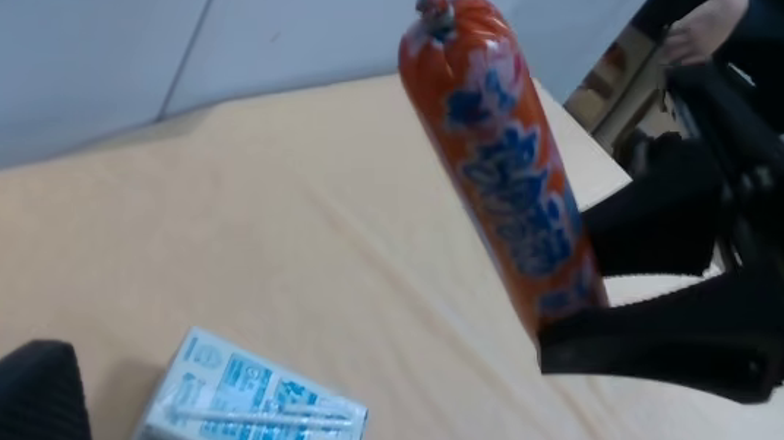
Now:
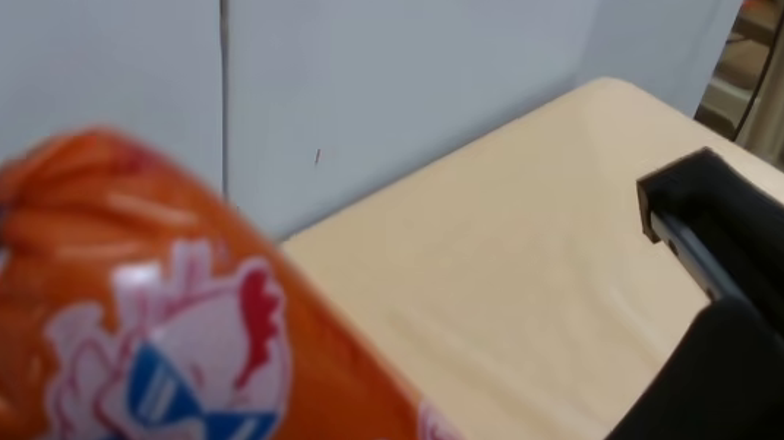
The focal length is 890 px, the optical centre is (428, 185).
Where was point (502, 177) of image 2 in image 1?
[411, 112]
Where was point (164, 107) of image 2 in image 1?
out of view
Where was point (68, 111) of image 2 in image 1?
out of view
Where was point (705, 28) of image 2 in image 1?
[581, 54]
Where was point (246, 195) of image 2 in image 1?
[208, 48]
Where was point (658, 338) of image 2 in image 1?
hidden
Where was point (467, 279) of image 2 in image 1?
[372, 183]
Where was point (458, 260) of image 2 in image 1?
[367, 166]
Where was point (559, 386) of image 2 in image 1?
[435, 285]
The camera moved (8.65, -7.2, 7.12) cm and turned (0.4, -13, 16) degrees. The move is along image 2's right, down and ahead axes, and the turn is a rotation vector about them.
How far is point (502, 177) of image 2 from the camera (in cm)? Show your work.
In image 1: (411, 112)
Lens distortion: small
Without the rotation = (411, 112) rotated by (-0.4, 13, -16) degrees = (594, 96)
Disparity in x = 594 - 502 = 92 px
Pixels from centre = 594 - 428 = 166 px
Depth = (focal length × move right - pixels from centre × move ahead) / disparity = (890 × 8.65 - 166 × 7.12) / 92 = (7698.5 - 1181.92) / 92 = 6516.58 / 92 = 70.8 cm
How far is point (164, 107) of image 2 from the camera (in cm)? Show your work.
In image 1: out of view, so can't triangulate
Depth ≈ 48.4 cm
